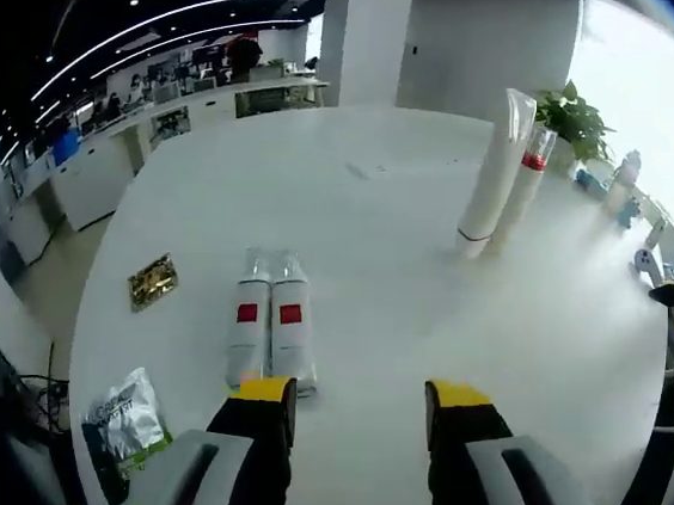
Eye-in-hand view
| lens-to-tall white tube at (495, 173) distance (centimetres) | 18 |
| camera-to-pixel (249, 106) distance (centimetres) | 251 |
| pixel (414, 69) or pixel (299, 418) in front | pixel (299, 418) |
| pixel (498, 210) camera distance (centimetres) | 20 |
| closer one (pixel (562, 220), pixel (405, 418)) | pixel (405, 418) |
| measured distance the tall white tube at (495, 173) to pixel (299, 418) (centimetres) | 24 |
